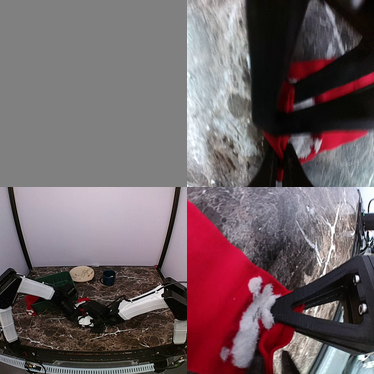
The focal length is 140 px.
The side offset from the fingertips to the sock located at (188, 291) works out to four centimetres to the left.
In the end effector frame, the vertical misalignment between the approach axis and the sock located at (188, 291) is six centimetres up.
